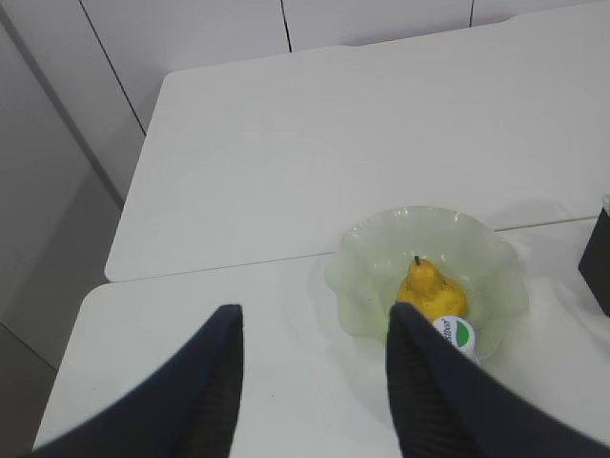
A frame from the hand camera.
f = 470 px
### Determine whether the bottle cap located at (x=456, y=333) or the pear located at (x=423, y=287) is closer to the gripper's fingertip. Return JSON.
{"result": "bottle cap"}

